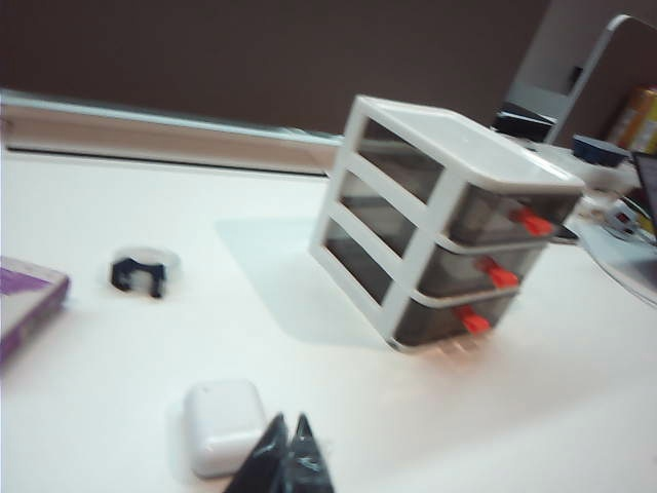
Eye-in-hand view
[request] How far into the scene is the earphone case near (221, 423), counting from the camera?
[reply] 24.4 cm.
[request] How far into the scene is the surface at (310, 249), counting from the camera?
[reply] 46.2 cm.
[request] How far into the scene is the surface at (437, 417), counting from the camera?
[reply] 32.3 cm.
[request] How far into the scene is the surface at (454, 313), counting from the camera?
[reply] 37.4 cm.
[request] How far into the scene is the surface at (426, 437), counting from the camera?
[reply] 30.6 cm.
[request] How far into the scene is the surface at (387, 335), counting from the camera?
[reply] 37.2 cm.
